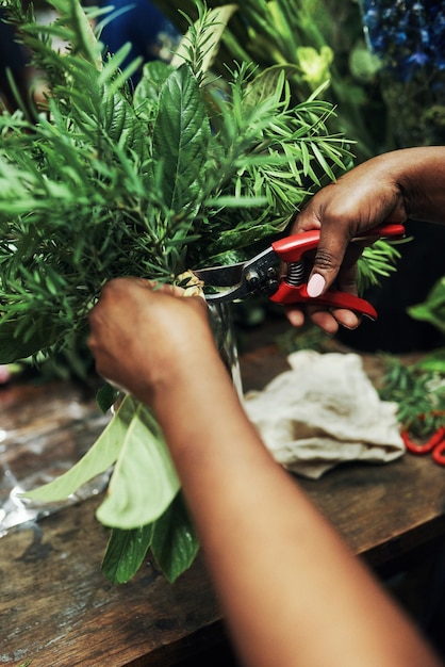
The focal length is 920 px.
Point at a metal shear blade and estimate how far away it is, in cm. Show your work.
Position in the image: (243, 277)
Opposite edges: (207, 285), (277, 269)
Span in pixels = sqrt((277 - 207)^2 + (285 - 269)^2) = 72 px
Real span ≈ 7.2 cm
Distance = focal length * real span / span in pixels = 920 * 7.2 / 72 = 92.0 cm
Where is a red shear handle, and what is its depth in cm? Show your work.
Position in the image: (312, 241)
Opposite edges: (274, 249), (404, 228)
Span in pixels = sqrt((404 - 274)^2 + (249 - 228)^2) = 132 px
Real span ≈ 13.0 cm
Distance = focal length * real span / span in pixels = 920 * 13.0 / 132 = 90.6 cm
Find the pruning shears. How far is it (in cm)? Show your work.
Position in the image: (293, 277)
Opposite edges: (205, 283), (401, 237)
Span in pixels = sqrt((401 - 205)^2 + (283 - 237)^2) = 201 px
Real span ≈ 20.2 cm
Distance = focal length * real span / span in pixels = 920 * 20.2 / 201 = 92.5 cm
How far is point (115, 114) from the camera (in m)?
0.837
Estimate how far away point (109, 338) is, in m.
0.772
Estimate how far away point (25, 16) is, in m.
0.846
